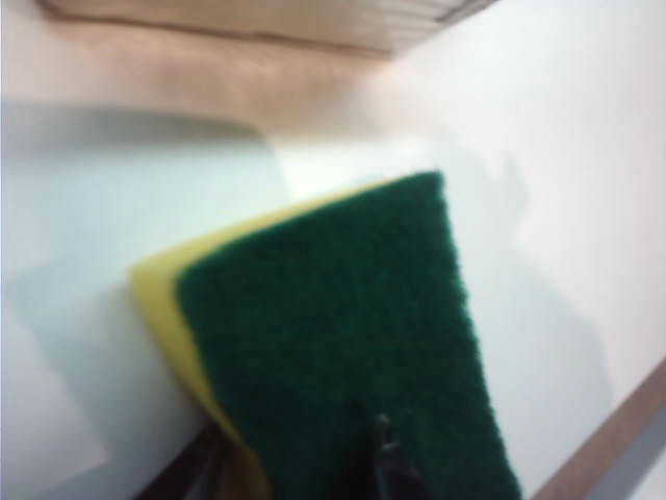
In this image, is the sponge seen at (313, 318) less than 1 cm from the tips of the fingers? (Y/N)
N
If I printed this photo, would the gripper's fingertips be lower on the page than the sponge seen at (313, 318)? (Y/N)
Y
